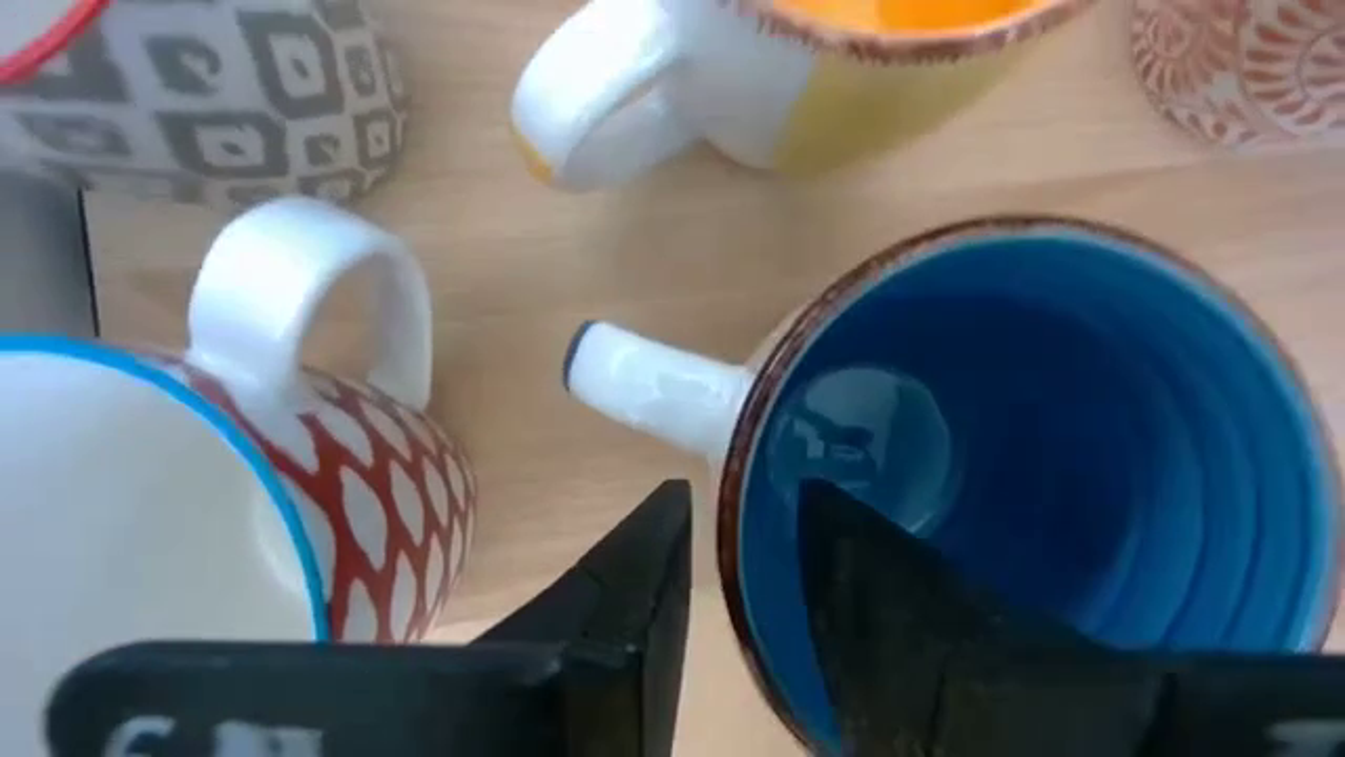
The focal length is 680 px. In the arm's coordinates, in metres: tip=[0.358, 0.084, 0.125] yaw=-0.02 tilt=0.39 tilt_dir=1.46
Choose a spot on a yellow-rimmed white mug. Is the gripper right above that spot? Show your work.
Yellow-rimmed white mug: pixel (660, 74)
Where the gripper would land: (741, 504)
Offset right in the image: about -0.013 m
Offset up in the image: about 0.074 m
Image right, in the arm's axes = (cos(yaw), sin(yaw)) = (cos(-0.02), sin(-0.02)) = (1.000, -0.020)
Image up, in the arm's axes = (-sin(yaw), cos(yaw)) = (0.020, 1.000)
Move = offset right * image right + offset up * image up = -0.013 * (1.000, -0.020) + 0.074 * (0.020, 1.000) = (-0.012, 0.074) m
Target = tip + move = (0.358, 0.084) + (-0.012, 0.074) = (0.346, 0.158) m
Length of the move = sqrt((-0.012)^2 + 0.074^2) = 0.075 m
Lined up (within 0.02 m)? 0.075 >= 0.02, so no
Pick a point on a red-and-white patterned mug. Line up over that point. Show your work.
Red-and-white patterned mug: pixel (1240, 59)
Where the gripper would land: (741, 504)
Offset right in the image: about 0.127 m
Offset up in the image: about 0.099 m
Image right, in the arm's axes = (cos(yaw), sin(yaw)) = (cos(-0.02), sin(-0.02)) = (1.000, -0.020)
Image up, in the arm's axes = (-sin(yaw), cos(yaw)) = (0.020, 1.000)
Move = offset right * image right + offset up * image up = 0.127 * (1.000, -0.020) + 0.099 * (0.020, 1.000) = (0.129, 0.096) m
Target = tip + move = (0.358, 0.084) + (0.129, 0.096) = (0.487, 0.180) m
Length of the move = sqrt(0.129^2 + 0.096^2) = 0.161 m
Lined up to begin with (within 0.02 m)? 0.161 >= 0.02, so no
